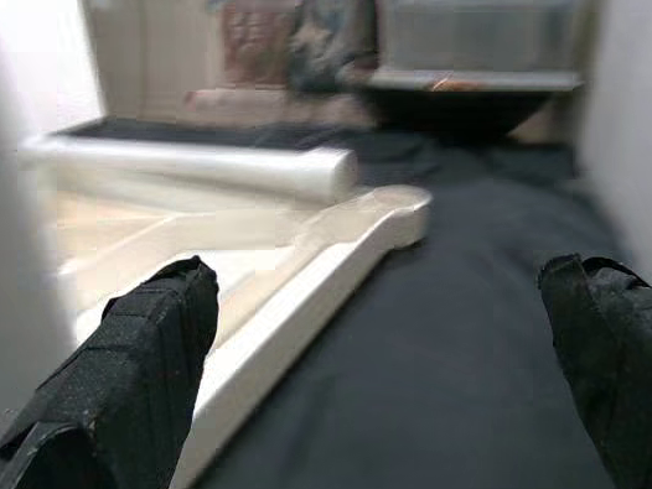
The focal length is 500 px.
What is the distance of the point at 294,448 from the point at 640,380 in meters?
0.197

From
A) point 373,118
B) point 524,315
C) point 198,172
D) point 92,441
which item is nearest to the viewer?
point 92,441

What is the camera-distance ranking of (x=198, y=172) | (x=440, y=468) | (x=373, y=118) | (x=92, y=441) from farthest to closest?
(x=373, y=118) → (x=198, y=172) → (x=440, y=468) → (x=92, y=441)

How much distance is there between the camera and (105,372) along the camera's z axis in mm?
67

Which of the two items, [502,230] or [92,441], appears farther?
[502,230]

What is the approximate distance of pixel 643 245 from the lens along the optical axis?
0.386 m

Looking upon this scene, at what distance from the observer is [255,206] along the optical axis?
17.59 inches

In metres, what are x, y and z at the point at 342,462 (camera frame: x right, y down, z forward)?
(0.008, 0.101, 0.236)

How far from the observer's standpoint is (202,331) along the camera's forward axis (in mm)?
96

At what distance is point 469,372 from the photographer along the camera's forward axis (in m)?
0.288

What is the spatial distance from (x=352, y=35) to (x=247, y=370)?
0.942m

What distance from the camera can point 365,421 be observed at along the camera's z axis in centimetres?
25.7

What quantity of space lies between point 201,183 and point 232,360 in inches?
10.06

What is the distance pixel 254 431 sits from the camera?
252 mm

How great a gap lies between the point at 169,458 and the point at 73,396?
2.3 centimetres

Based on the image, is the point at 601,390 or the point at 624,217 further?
the point at 624,217

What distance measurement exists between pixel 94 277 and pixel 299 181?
17.8cm

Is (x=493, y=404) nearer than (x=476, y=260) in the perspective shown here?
Yes

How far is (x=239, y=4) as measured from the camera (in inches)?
41.77

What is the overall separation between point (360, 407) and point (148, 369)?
0.209 meters

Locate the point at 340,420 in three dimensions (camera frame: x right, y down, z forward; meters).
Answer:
(0.007, 0.089, 0.258)

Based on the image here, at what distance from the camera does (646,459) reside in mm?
72

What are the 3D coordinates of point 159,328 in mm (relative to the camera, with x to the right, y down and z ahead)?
(-25, 13, 77)
